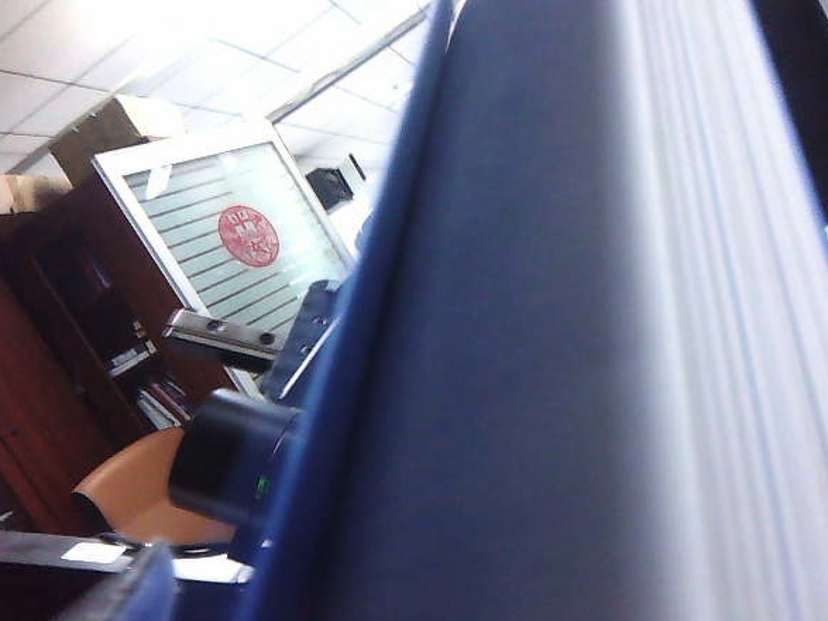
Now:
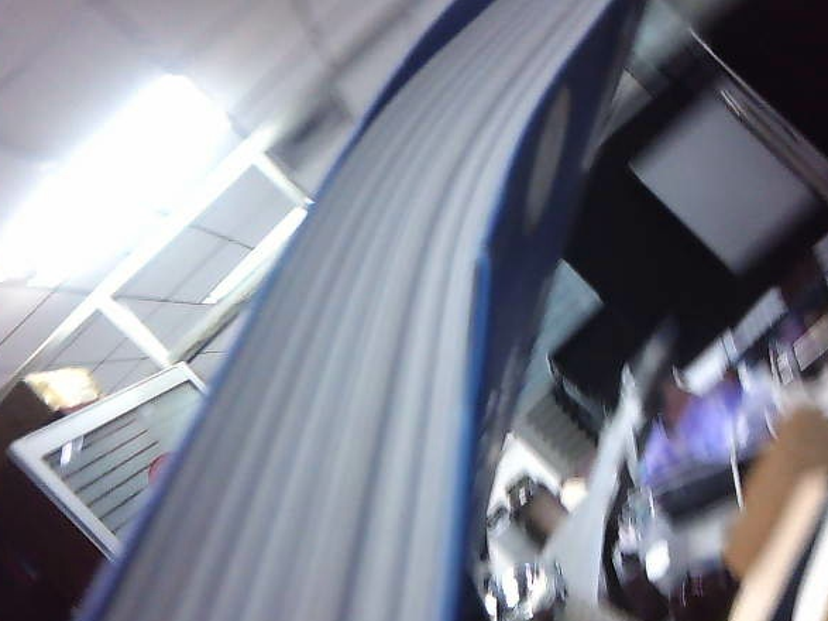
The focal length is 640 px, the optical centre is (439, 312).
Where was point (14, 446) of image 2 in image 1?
[100, 158]
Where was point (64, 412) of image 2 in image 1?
[150, 139]
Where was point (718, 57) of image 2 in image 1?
out of view
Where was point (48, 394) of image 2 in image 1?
[138, 119]
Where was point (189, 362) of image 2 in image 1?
[275, 123]
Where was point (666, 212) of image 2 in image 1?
out of view
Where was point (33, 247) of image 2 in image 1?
out of view
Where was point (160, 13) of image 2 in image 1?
out of view
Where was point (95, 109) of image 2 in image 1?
out of view
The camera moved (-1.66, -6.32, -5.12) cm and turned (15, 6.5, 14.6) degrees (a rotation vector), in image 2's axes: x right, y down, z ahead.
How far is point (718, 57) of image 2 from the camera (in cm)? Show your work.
Same point in image 1: out of view, so can't triangulate
Estimated depth ≈ 52.8 cm
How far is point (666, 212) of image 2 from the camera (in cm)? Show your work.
Same point in image 1: out of view, so can't triangulate
Estimated depth ≈ 102.9 cm
